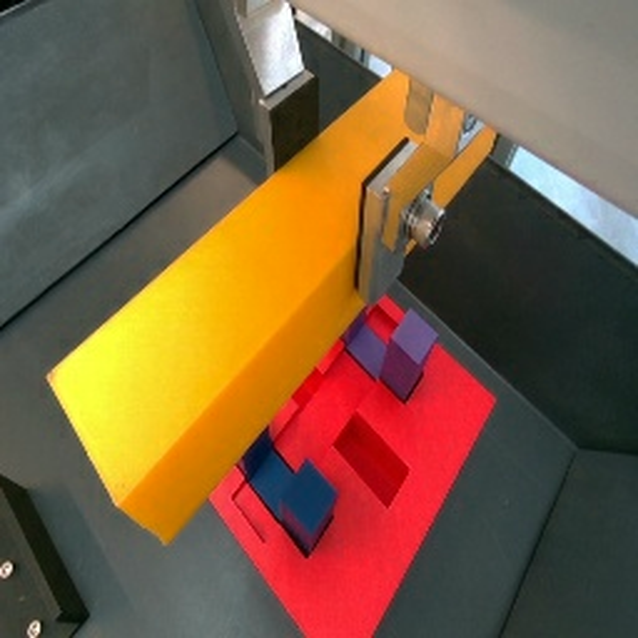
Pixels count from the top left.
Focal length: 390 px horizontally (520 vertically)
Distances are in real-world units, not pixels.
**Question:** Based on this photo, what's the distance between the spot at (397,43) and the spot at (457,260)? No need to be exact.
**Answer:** Roughly 37 centimetres.

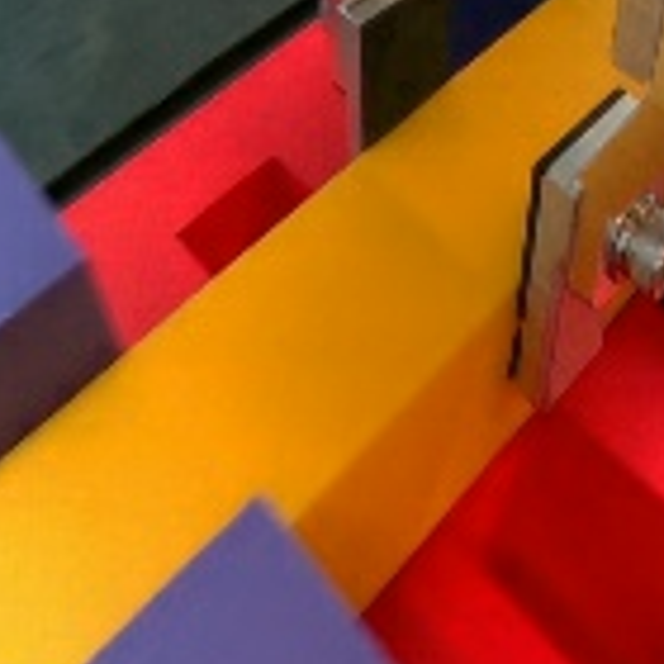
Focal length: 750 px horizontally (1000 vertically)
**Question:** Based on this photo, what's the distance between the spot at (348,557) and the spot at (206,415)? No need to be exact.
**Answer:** Roughly 3 centimetres.

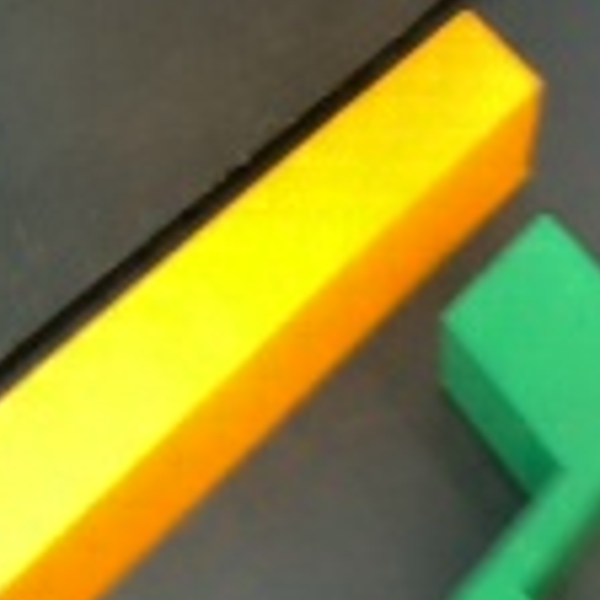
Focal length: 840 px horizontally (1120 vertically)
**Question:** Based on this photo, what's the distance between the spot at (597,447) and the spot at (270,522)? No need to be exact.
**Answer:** Roughly 10 centimetres.

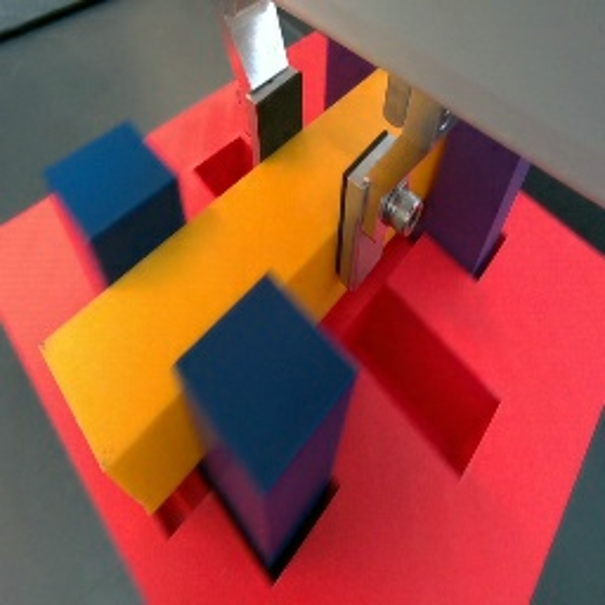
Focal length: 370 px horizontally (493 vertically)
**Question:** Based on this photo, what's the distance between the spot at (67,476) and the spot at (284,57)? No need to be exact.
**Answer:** Roughly 17 centimetres.

